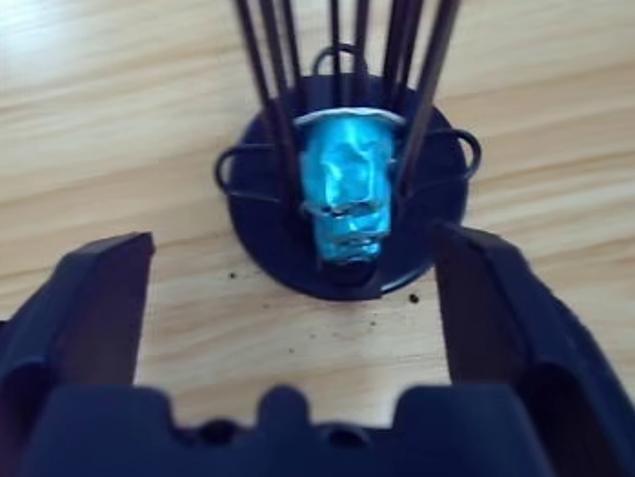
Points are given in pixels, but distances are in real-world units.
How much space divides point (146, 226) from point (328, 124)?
0.136m

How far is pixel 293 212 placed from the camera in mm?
234

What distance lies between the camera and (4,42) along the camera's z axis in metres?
0.291

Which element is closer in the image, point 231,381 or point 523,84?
point 231,381

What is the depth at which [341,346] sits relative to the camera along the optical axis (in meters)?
0.237

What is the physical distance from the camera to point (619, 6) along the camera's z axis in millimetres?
278

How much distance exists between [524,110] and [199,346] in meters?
0.189

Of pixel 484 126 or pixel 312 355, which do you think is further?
pixel 484 126

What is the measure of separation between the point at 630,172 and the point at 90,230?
0.254 meters

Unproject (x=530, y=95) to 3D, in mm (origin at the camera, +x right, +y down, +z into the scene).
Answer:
(101, -68, 267)

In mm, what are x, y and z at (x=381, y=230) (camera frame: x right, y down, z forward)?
(21, -3, 185)

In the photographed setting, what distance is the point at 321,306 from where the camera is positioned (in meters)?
0.243

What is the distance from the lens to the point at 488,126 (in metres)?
0.264

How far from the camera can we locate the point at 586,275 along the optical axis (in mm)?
242

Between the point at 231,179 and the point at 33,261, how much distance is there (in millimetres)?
105

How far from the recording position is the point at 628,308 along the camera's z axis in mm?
237

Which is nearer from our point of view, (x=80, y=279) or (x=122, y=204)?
(x=80, y=279)
